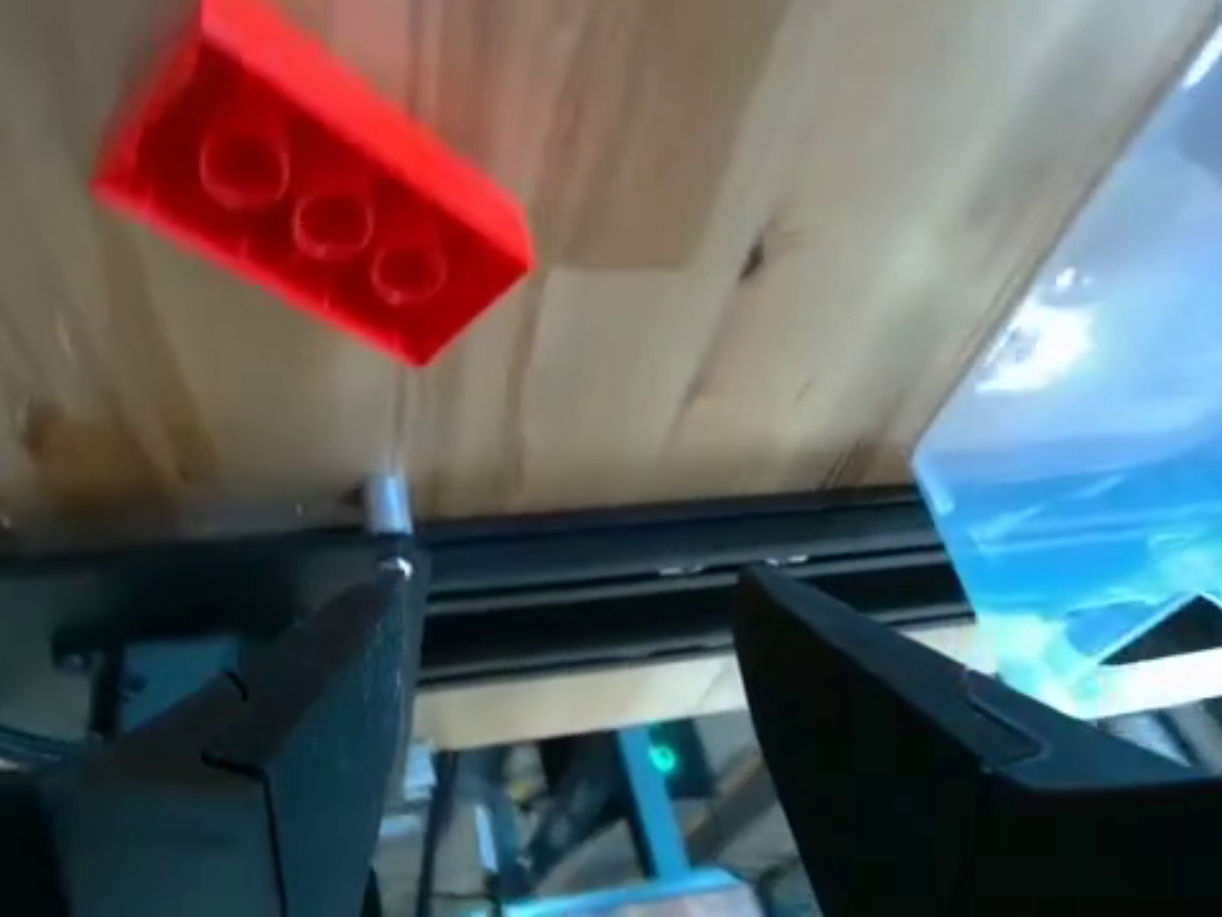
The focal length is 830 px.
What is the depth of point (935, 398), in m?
0.25
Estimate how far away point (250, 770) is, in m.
0.06
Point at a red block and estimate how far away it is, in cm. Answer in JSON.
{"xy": [311, 184], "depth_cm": 12.4}
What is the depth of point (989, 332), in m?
0.23
